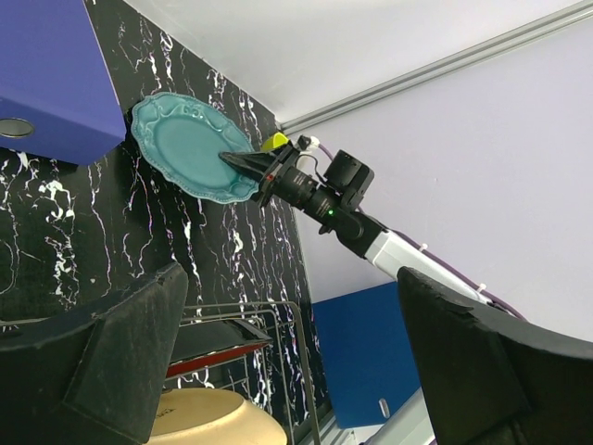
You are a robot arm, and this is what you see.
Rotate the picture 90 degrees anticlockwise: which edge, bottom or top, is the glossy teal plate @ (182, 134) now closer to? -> bottom
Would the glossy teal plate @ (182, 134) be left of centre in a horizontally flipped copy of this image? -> no
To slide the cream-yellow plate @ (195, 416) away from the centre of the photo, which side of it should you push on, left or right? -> right
